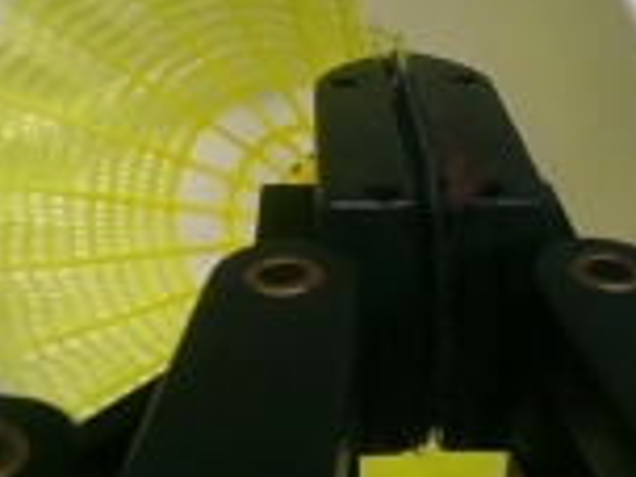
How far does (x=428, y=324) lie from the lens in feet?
0.299

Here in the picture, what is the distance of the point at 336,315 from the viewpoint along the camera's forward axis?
0.076 meters

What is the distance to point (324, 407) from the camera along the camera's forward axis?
0.066 m

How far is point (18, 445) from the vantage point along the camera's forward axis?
0.211 feet

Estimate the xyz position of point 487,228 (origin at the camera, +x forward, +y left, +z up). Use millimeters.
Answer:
(89, -17, 1)

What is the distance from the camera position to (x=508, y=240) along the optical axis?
0.090 metres

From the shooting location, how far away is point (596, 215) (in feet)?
0.836

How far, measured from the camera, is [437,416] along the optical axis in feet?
0.304

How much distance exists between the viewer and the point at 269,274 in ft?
0.274

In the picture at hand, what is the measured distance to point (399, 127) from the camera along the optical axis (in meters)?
0.108
